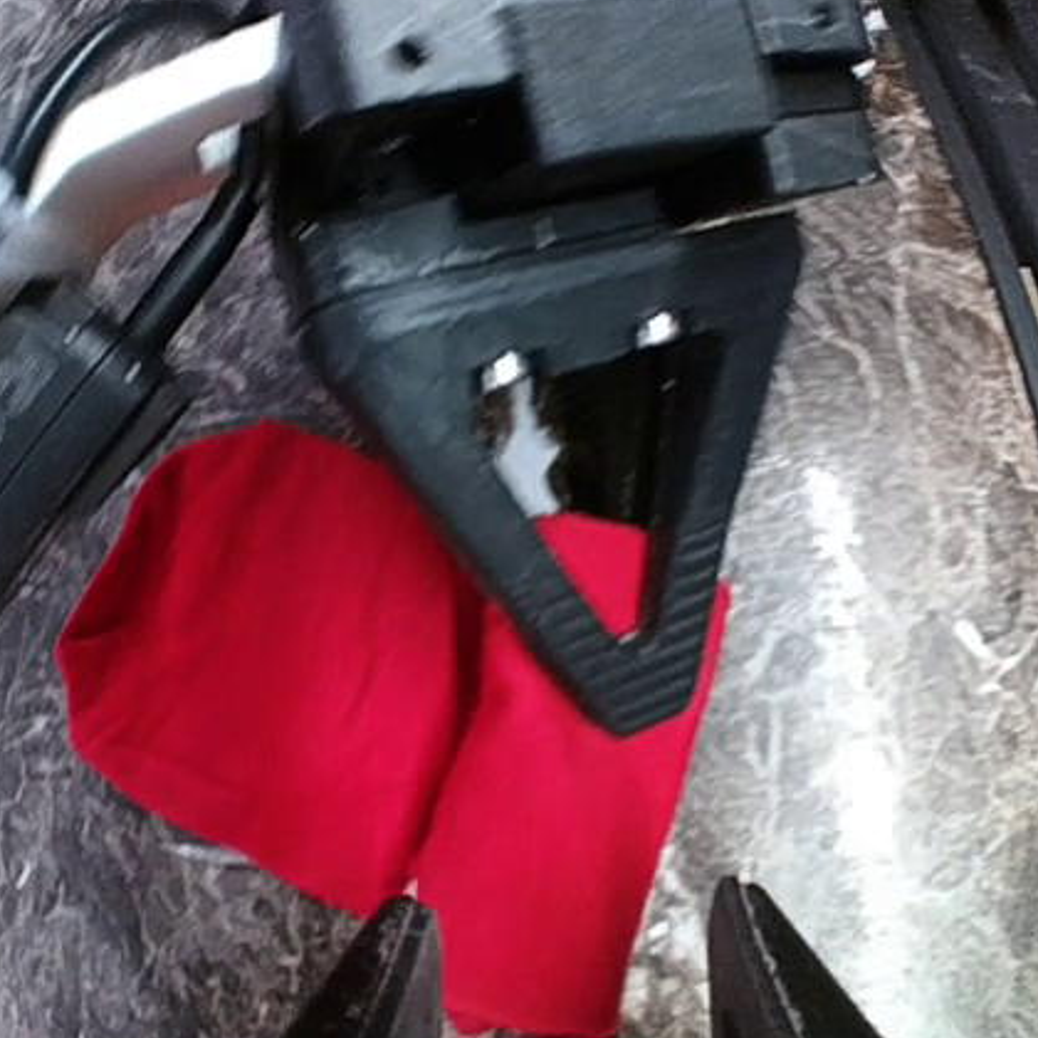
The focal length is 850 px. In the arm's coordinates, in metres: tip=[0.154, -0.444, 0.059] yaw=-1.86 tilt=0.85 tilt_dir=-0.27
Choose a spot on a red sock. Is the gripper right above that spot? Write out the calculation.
Red sock: pixel (557, 809)
Where the gripper would land: (577, 904)
Error right in the picture: about -0.003 m
Error up in the picture: about 0.015 m
Picture right, in the arm's axes = (cos(yaw), sin(yaw)) = (cos(-1.86), sin(-1.86)) = (-0.285, -0.958)
Picture up, in the arm's axes = (-sin(yaw), cos(yaw)) = (0.958, -0.285)
Move = error right * picture right + error up * picture up = -0.003 * (-0.285, -0.958) + 0.015 * (0.958, -0.285) = (0.015, -0.001) m
New position = tip + move = (0.154, -0.444) + (0.015, -0.001) = (0.169, -0.445) m
Length of the move = sqrt(0.015^2 + (-0.001)^2) = 0.015 m
Lined up (within 0.02 m)? 0.015 < 0.02, so yes
